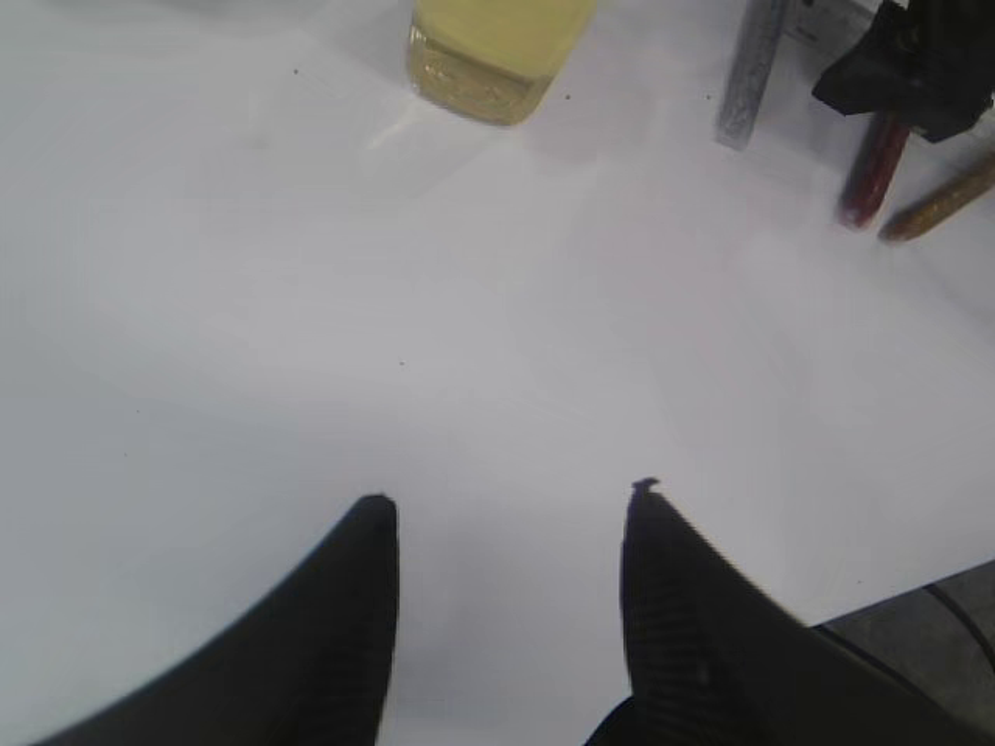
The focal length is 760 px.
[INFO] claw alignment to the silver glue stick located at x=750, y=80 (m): right 0.109, up 0.061
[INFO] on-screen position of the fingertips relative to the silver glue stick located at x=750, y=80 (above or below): below
